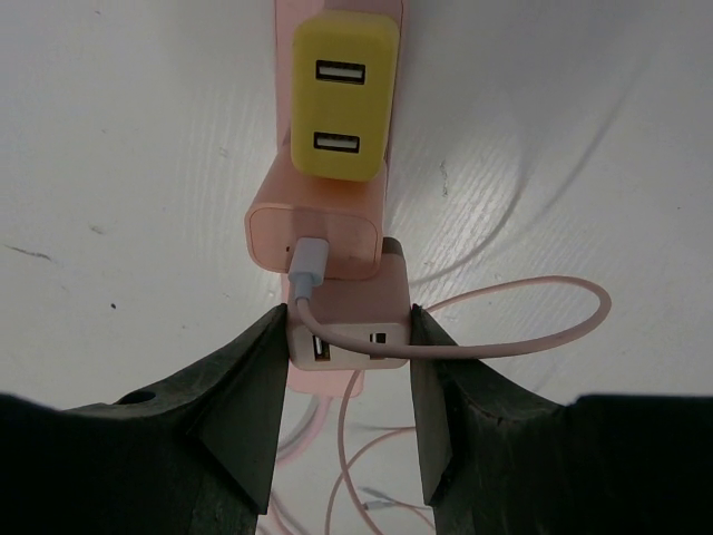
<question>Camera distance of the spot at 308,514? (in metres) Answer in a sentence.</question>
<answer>The spot at 308,514 sits about 0.381 meters away.</answer>
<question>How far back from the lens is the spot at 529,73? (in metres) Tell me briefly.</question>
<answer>About 0.170 meters from the camera.</answer>
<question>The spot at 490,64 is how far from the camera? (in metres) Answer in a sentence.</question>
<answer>The camera is 0.169 meters from the spot at 490,64.</answer>
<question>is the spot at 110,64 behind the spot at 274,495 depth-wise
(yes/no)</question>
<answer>no</answer>
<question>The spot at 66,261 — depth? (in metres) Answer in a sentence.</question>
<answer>That's 0.242 meters.</answer>
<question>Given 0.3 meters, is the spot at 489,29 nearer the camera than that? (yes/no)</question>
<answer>yes</answer>
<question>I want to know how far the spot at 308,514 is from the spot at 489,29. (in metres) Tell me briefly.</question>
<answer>0.389 meters</answer>
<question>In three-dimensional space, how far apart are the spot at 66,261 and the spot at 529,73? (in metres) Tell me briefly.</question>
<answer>Best guess: 0.253 meters.</answer>
